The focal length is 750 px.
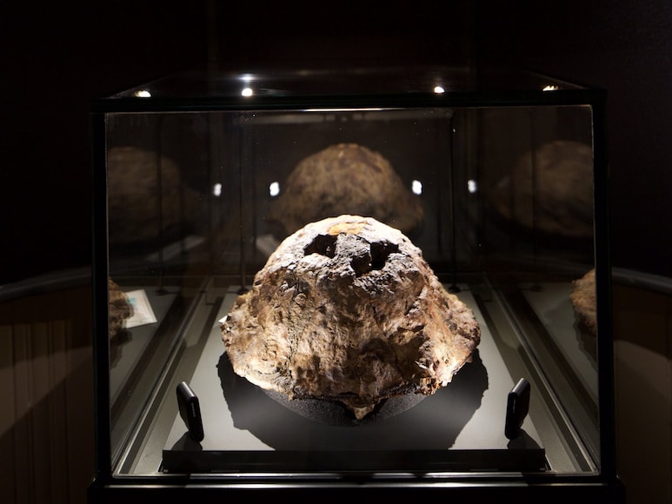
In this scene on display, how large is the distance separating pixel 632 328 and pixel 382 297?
101 centimetres

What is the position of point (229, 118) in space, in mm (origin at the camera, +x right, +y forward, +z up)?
(-162, 1145, 203)

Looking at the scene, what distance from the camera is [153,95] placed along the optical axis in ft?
3.78

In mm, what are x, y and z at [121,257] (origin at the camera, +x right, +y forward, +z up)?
(-327, 1145, -9)

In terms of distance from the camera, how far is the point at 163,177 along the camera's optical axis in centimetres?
136

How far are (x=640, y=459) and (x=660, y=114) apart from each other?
0.85 metres

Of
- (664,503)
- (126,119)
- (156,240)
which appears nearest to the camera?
(126,119)

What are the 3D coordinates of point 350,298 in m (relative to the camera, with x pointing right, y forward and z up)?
(0.02, 1.13, -0.07)

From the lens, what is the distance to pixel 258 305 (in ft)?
4.13

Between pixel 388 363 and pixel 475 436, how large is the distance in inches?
7.4

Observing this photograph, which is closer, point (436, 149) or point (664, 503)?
point (436, 149)

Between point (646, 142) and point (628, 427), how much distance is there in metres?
0.71

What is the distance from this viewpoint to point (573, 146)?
3.81 feet

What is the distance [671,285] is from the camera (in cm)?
179

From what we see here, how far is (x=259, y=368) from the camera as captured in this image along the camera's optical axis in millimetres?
1214

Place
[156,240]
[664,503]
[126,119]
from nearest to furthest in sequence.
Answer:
[126,119] < [156,240] < [664,503]

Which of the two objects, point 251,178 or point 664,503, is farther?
point 664,503

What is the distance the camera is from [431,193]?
1518 mm

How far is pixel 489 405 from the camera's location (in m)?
1.26

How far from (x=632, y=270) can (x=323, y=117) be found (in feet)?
3.42

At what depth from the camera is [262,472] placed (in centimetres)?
113

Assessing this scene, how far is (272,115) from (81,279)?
1.05 m
